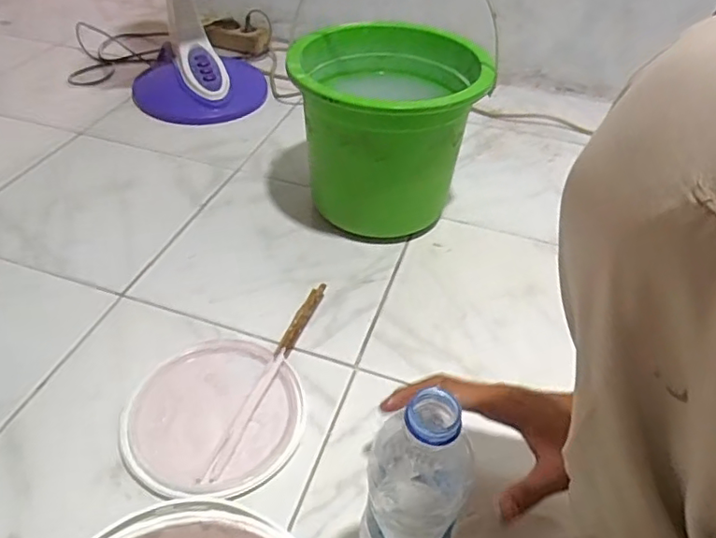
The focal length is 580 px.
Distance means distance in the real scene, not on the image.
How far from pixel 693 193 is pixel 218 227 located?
0.699 metres

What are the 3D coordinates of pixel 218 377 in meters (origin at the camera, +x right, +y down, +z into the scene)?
(-0.149, 0.114, 0.617)

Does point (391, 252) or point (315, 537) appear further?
point (391, 252)

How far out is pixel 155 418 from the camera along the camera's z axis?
581 millimetres

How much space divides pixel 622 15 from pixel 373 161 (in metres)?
0.702

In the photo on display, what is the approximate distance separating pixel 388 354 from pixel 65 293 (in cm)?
40.5

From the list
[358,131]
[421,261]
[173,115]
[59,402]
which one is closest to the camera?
[59,402]

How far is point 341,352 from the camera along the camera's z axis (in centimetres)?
66.1

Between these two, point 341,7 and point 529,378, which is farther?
point 341,7

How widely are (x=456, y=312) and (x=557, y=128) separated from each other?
0.544 metres

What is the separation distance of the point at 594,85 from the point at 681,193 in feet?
3.759

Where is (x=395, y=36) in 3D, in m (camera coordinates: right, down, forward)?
(0.054, -0.332, 0.811)

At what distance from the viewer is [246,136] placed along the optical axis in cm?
100.0

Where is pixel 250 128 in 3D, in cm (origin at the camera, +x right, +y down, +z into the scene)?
(-19.4, -25.1, 101.5)

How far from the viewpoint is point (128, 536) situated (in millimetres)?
325

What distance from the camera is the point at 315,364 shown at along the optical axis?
64.4cm

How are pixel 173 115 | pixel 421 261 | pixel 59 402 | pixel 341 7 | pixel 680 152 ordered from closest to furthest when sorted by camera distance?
1. pixel 680 152
2. pixel 59 402
3. pixel 421 261
4. pixel 173 115
5. pixel 341 7

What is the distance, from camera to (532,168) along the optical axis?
970 mm

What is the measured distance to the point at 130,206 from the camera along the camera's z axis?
841 millimetres

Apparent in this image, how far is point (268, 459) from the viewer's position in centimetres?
55.5

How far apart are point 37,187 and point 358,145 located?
51.1 centimetres

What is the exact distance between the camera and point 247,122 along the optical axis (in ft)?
3.357

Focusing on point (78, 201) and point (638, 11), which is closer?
point (78, 201)
